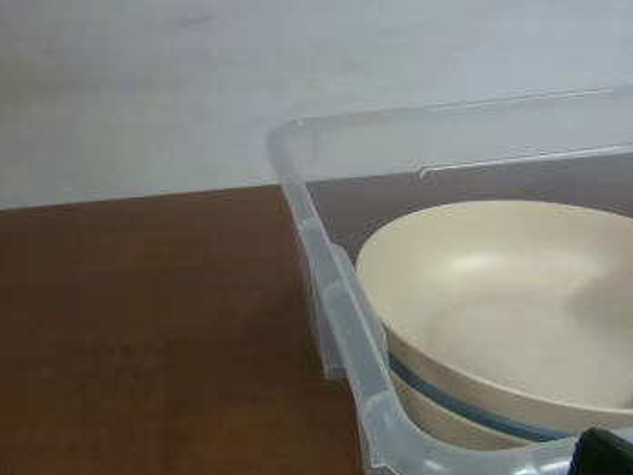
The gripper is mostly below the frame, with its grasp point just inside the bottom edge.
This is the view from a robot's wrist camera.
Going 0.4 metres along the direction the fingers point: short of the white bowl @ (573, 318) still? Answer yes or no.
No.
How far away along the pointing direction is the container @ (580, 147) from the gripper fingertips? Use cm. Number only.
31.9
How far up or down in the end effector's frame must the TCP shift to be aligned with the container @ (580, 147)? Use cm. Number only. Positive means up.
-3.8
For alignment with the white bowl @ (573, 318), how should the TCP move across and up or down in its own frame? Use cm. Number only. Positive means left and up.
[-16.6, -11.6]
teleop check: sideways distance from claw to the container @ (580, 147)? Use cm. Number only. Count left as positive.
-19.3
